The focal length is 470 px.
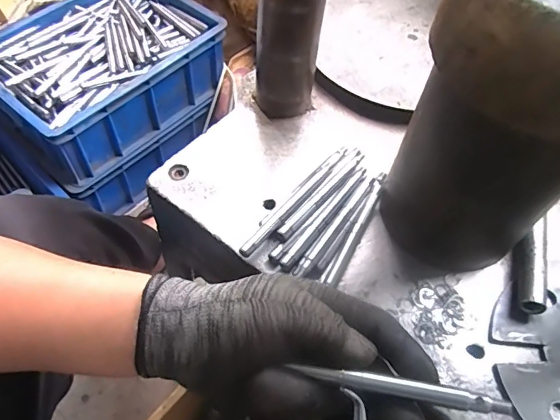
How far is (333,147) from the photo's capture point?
506mm

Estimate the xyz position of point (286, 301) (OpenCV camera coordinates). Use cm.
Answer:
(0.3, 5.3, 27.0)

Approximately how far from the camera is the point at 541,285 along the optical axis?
15.98 inches

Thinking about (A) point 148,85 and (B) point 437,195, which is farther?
(A) point 148,85

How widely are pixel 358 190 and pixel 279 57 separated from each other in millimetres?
156

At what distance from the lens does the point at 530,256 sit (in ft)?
1.382

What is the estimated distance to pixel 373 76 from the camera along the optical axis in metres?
0.557

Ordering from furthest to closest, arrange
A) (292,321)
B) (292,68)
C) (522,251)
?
(292,68), (522,251), (292,321)

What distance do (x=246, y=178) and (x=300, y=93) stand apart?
0.376 ft

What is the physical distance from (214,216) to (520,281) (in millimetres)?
284

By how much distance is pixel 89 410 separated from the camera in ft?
2.478

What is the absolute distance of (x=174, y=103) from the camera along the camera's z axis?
913 millimetres

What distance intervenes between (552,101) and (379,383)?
17.9 cm

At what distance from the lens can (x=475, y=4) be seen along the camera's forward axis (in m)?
0.265

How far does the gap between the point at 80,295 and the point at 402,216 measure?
0.286 meters

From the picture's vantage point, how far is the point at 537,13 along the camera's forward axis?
237 mm

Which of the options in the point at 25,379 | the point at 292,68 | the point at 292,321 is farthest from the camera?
the point at 292,68

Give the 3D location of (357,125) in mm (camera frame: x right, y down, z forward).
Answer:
(87, -96, 537)

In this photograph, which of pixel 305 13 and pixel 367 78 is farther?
pixel 367 78

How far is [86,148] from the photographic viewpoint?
81.5cm

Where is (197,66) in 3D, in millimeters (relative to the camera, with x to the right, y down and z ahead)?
(-161, -276, 903)

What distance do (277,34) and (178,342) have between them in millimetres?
314
